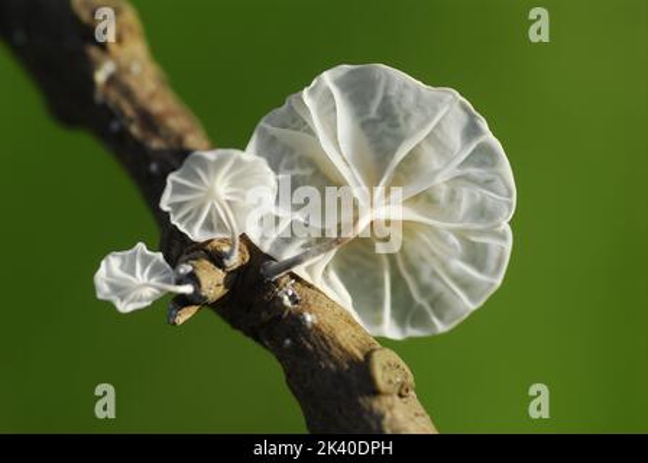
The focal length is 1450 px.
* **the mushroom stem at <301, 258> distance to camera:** 9.6 cm
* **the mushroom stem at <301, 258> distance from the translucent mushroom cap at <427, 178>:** 1.1 cm
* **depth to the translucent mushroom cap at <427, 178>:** 10.0 cm
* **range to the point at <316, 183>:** 10.2 cm
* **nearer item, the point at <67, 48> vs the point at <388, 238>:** the point at <388, 238>
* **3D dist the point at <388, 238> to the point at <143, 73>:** 3.2 cm
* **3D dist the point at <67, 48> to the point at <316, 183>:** 3.4 cm
